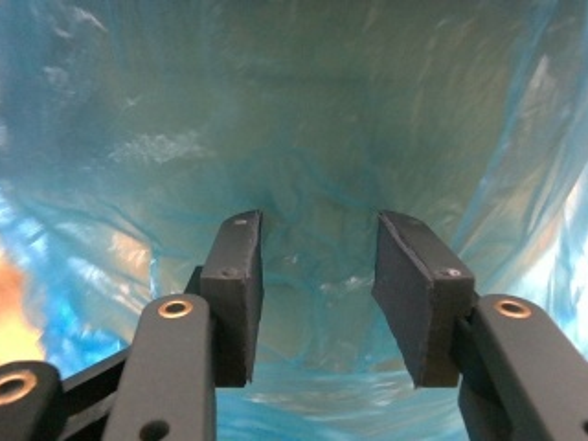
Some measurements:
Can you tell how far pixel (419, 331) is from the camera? Approximately 77 millimeters.
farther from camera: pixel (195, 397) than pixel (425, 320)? No.
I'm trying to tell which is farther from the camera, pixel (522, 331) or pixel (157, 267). Probably pixel (157, 267).
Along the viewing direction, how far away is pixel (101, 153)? About 136 millimeters.
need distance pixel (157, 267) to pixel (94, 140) ~49 millimeters
